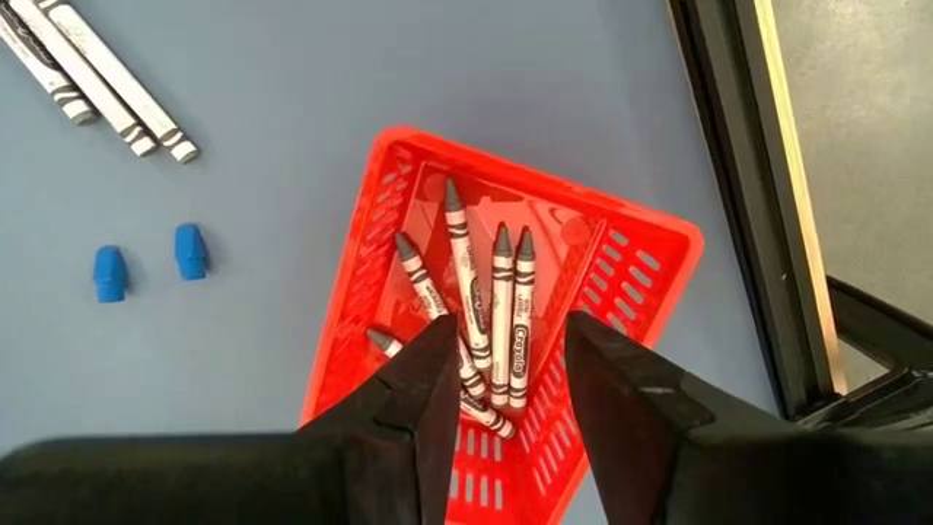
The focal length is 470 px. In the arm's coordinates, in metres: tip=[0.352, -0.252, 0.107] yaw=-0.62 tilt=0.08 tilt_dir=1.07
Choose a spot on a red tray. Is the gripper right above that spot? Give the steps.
Red tray: pixel (650, 277)
Where the gripper would land: (494, 238)
Error right in the image ≈ 0.055 m
Error up in the image ≈ -0.005 m
Image right, in the arm's axes = (cos(yaw), sin(yaw)) = (cos(-0.62), sin(-0.62)) = (0.814, -0.581)
Image up, in the arm's axes = (-sin(yaw), cos(yaw)) = (0.581, 0.814)
Move = error right × image right + error up × image up = 0.055 × (0.814, -0.581) + (-0.005) × (0.581, 0.814) = (0.042, -0.036) m
Target = tip + move = (0.352, -0.252) + (0.042, -0.036) = (0.394, -0.288) m
Distance to move = √(0.042² + (-0.036)²) = 0.055 m
Lined up (within 0.02 m)? 0.055 ≥ 0.02, so no
